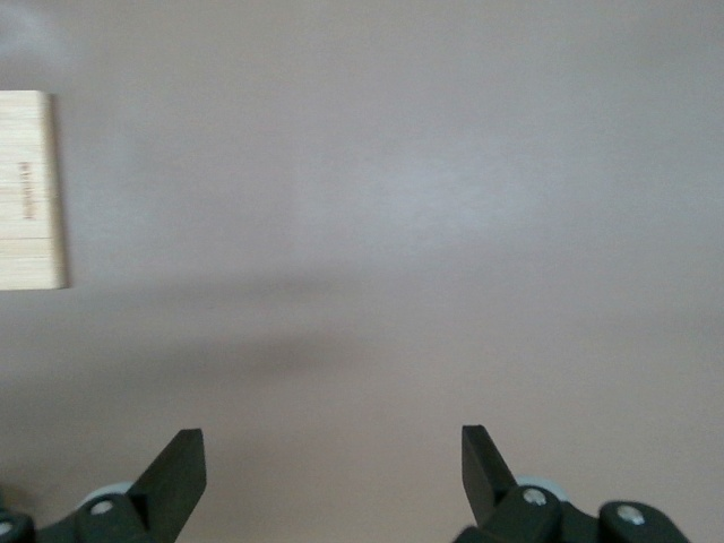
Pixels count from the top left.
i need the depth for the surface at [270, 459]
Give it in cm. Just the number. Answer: 58.6
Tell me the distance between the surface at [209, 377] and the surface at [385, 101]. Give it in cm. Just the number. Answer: 41.9
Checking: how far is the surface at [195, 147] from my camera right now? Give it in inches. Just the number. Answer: 21.4
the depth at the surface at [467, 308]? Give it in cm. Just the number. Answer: 56.4
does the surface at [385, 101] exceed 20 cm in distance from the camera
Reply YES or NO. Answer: YES
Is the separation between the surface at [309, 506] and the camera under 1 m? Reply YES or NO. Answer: YES
